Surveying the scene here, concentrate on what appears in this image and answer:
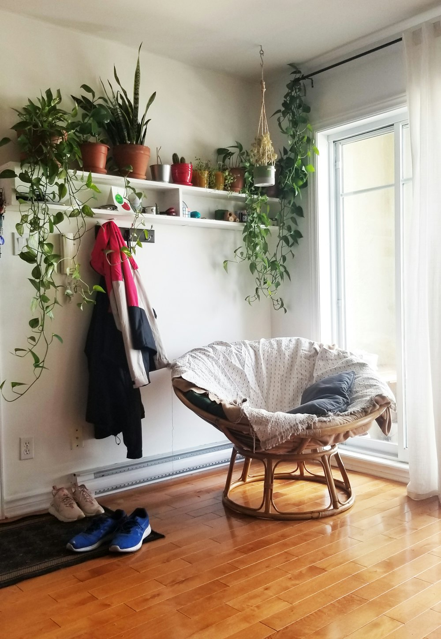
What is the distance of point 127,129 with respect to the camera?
3.29 meters

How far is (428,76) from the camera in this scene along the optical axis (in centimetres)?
304

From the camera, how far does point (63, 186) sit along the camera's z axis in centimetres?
282

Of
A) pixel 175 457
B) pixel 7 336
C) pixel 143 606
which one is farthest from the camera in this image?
pixel 175 457

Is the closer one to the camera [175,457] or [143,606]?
[143,606]

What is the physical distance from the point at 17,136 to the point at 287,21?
5.30 ft

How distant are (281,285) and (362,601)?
244cm

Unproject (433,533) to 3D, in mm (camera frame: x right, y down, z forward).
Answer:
(975, 982, 2637)

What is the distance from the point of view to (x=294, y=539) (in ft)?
8.54

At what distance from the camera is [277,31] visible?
335 centimetres

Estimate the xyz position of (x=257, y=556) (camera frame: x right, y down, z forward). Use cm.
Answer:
(16, 100, 243)

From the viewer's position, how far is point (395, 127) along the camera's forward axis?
11.5ft

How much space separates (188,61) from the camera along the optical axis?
3.71 meters

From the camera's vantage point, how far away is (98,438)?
3.18 m

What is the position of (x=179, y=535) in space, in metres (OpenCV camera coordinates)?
(-0.19, 1.01, 2.70)

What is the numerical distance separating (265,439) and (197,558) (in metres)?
0.59

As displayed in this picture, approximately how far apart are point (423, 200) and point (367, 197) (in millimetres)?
674

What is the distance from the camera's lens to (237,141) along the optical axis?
4.03m

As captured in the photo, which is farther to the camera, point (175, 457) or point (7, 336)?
point (175, 457)

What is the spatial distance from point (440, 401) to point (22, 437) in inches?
86.9

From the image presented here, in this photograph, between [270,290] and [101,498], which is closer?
[101,498]

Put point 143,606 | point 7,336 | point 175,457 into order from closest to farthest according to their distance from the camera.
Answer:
point 143,606
point 7,336
point 175,457

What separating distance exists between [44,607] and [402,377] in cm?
234
